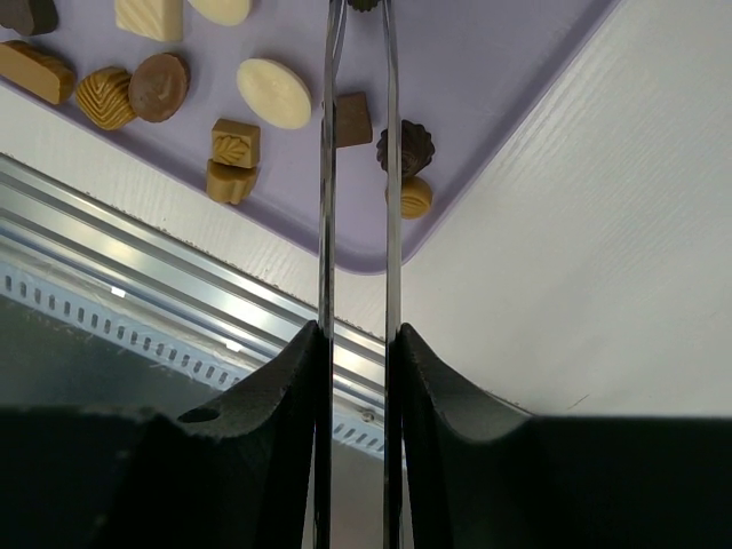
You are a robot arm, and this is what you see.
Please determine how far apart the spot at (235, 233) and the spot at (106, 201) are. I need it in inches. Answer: 3.4
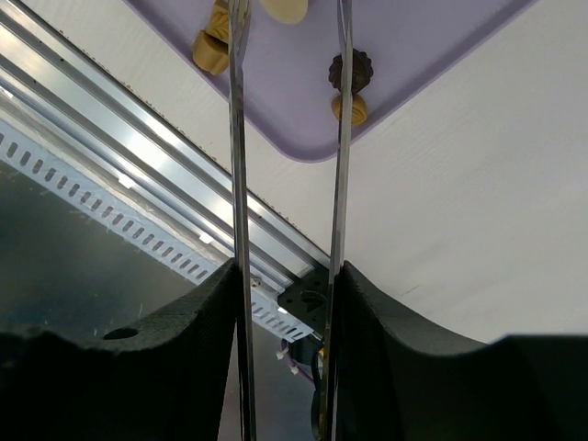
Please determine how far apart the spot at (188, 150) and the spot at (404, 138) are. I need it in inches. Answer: 6.8
